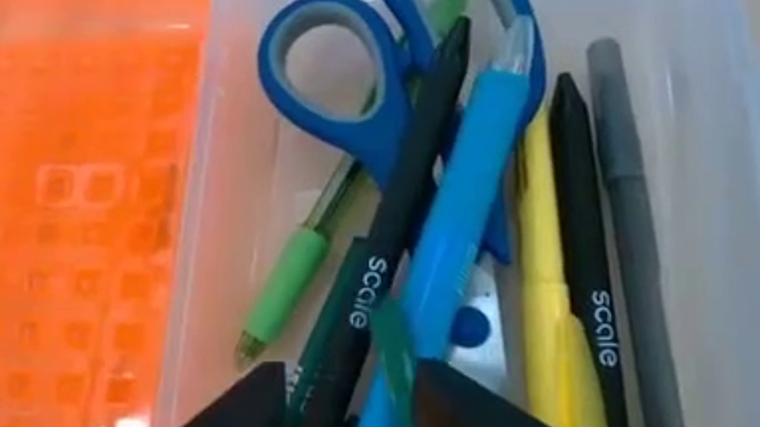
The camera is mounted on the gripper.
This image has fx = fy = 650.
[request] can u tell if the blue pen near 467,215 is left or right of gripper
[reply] Should be right.
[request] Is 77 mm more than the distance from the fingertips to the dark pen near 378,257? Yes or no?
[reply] Yes
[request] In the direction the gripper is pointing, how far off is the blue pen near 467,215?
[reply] About 5.2 cm, forward only.
